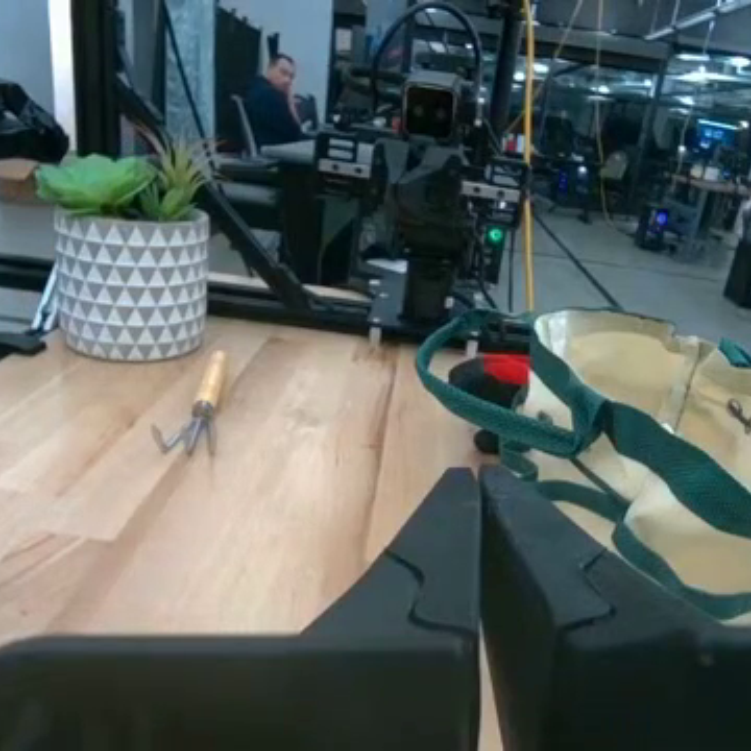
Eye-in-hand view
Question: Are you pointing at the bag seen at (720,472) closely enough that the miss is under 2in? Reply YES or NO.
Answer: NO

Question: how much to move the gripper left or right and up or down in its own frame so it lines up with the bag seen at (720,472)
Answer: right by 3.6in, down by 2.0in

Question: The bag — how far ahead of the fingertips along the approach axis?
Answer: ~4.0in

